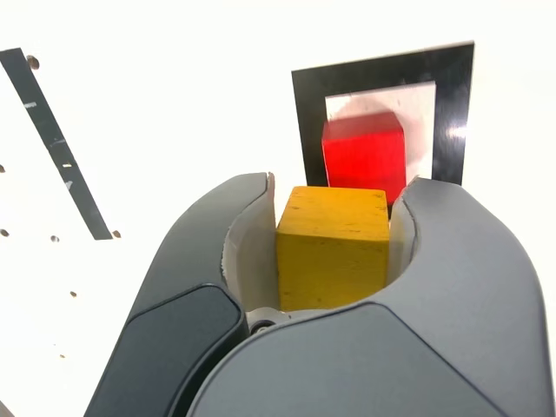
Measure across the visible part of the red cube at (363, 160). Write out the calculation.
Real size ≈ 4.0 cm
Edges: (326, 166), (405, 155)
Apparent size = √((405 - 326)² + (166 - 155)²) = 80 px
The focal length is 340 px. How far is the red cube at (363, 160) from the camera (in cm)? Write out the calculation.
Depth = focal length · real size / apparent size = 340 · 4.0 / 80 = 17.0 cm
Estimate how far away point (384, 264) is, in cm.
11.3
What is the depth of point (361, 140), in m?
0.17
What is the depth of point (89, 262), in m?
0.31
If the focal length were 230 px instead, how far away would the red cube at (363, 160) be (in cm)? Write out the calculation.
Depth = focal length · real size / apparent size = 230 · 4.0 / 80 = 11.5 cm
